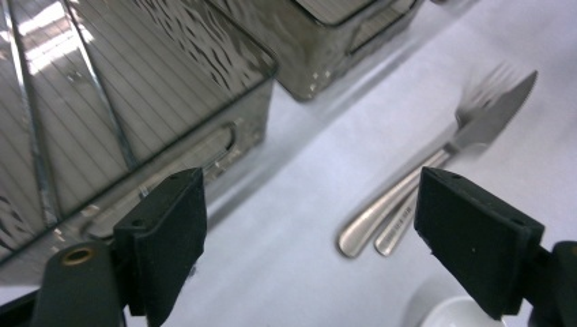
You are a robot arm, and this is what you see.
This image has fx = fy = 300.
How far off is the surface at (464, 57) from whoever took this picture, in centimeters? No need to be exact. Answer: 27cm, roughly.
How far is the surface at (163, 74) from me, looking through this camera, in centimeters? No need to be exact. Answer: 22cm.
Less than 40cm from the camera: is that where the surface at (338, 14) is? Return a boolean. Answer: True
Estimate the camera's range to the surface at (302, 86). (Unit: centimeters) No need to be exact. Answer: Estimated at 21cm.
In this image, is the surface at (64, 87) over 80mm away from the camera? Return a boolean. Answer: True
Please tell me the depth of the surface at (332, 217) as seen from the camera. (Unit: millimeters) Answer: It's about 198mm away.
